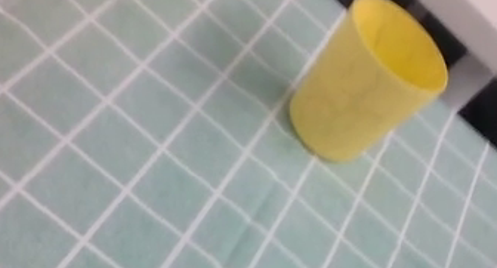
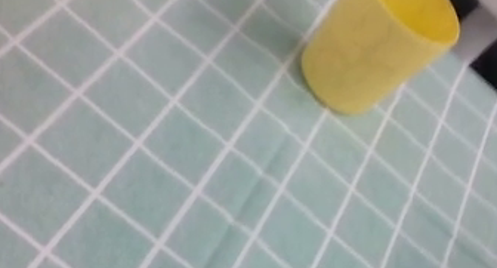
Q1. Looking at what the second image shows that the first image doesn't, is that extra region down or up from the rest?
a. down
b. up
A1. a. down

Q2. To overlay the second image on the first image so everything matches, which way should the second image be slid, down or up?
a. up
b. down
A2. b. down

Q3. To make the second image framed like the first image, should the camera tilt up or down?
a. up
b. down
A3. a. up

